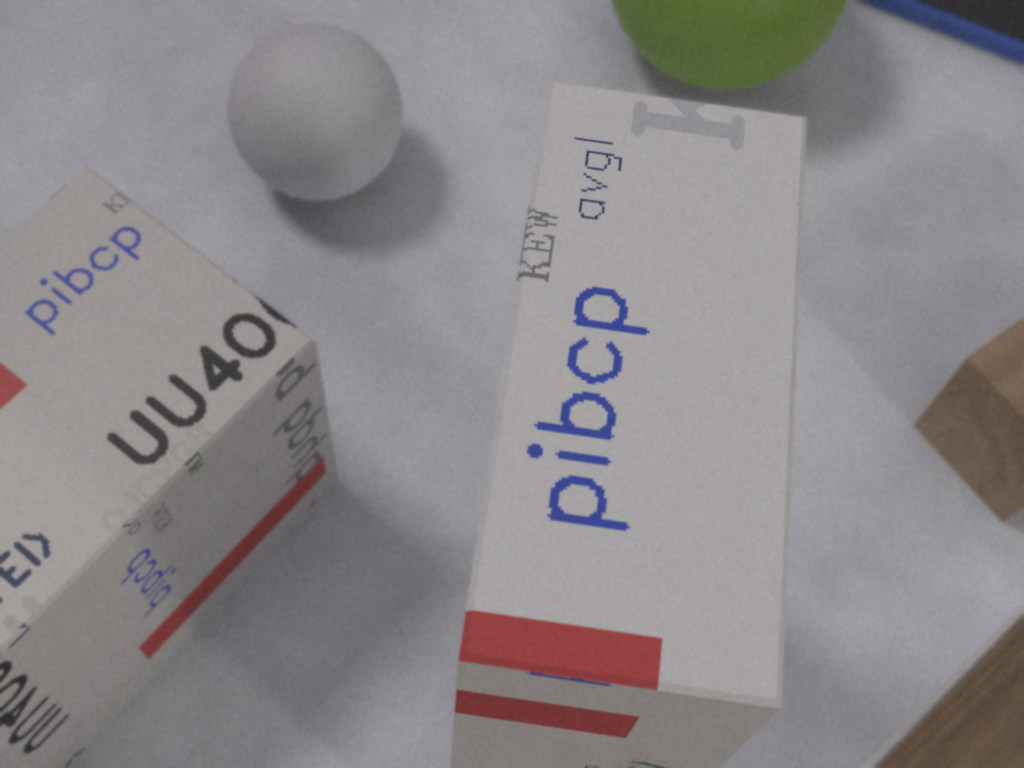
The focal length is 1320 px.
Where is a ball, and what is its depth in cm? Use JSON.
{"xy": [315, 111], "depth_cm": 34.0}
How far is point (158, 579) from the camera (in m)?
0.281
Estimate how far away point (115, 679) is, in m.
0.296
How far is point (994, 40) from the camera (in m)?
0.412
